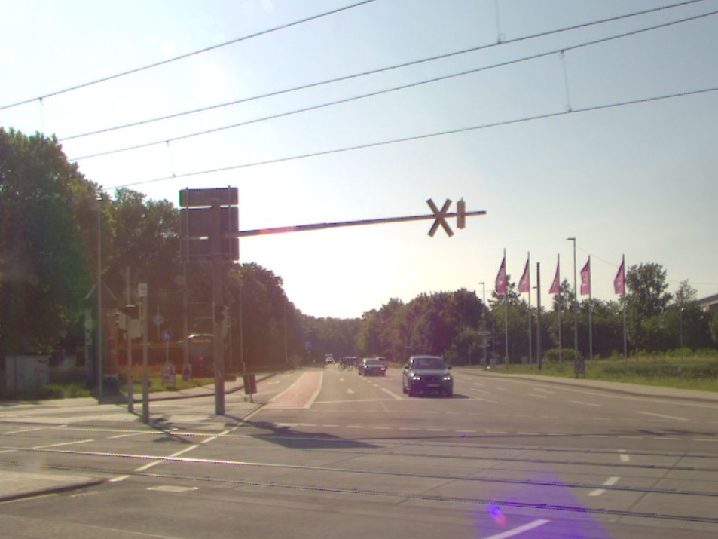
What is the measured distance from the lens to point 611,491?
28.4 ft

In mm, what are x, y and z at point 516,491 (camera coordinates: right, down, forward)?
(1954, 2627, 8844)

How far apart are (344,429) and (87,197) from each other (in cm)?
4643

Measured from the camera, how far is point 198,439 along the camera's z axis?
15.6 m

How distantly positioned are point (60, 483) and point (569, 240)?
4184 centimetres

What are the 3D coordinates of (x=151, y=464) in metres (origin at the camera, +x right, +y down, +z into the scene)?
(-3.32, 3.02, 11.86)

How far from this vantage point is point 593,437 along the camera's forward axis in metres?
14.4

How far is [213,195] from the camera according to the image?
75.7 feet

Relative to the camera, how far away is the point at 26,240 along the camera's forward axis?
167 ft

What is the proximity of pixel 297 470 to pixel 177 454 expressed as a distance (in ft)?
10.3

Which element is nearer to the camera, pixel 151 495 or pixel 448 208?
pixel 151 495

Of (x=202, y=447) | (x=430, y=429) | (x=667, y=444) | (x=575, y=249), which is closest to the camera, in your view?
(x=667, y=444)

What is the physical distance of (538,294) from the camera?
6310 cm

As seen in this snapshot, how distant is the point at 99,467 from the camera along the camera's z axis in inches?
461

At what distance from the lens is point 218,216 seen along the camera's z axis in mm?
22456

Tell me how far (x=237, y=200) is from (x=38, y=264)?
34.6 meters

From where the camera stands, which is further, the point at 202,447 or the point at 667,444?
the point at 202,447

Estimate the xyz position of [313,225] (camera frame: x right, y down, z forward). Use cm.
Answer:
(-137, -125, 2271)

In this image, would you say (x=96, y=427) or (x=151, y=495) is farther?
(x=96, y=427)

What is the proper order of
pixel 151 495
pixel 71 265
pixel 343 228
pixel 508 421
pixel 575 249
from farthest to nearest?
pixel 71 265 > pixel 575 249 > pixel 343 228 > pixel 508 421 > pixel 151 495

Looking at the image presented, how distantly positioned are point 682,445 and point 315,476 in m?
7.11

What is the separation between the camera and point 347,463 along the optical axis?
11616mm

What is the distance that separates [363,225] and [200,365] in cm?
3719
